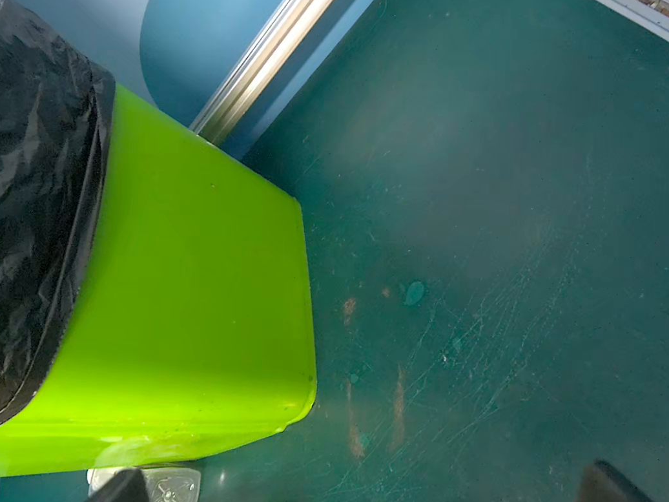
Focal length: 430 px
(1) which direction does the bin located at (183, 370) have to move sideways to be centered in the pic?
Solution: right
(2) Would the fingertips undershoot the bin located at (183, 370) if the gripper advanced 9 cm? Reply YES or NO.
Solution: YES
